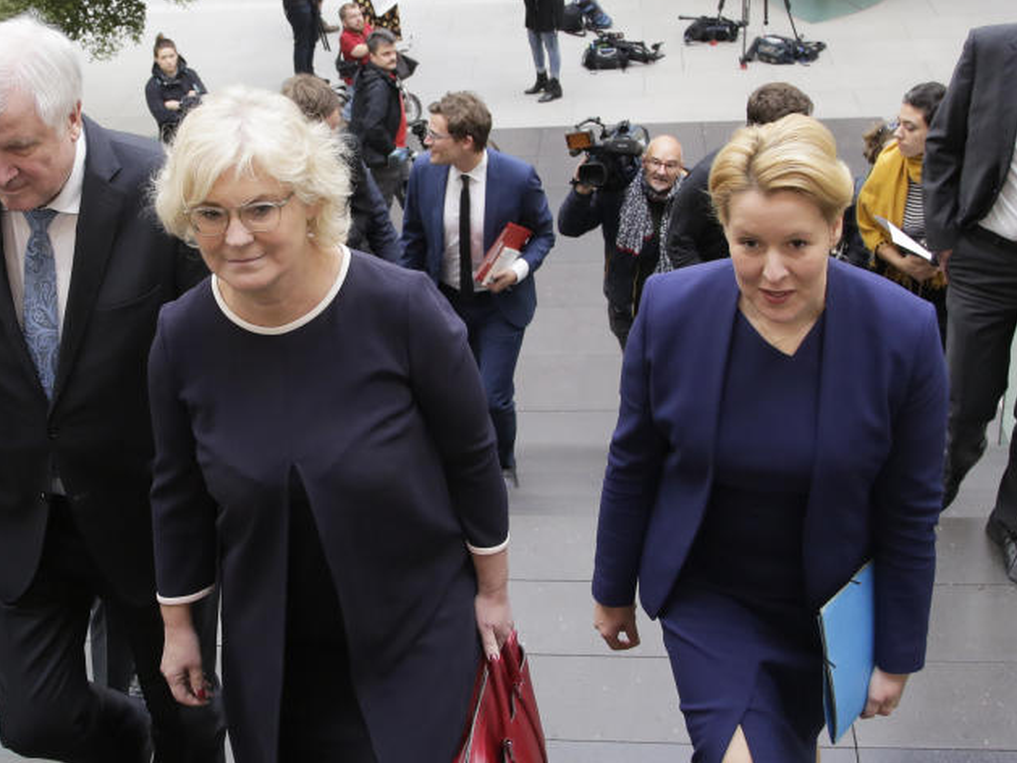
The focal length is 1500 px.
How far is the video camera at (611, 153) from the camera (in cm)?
610.2
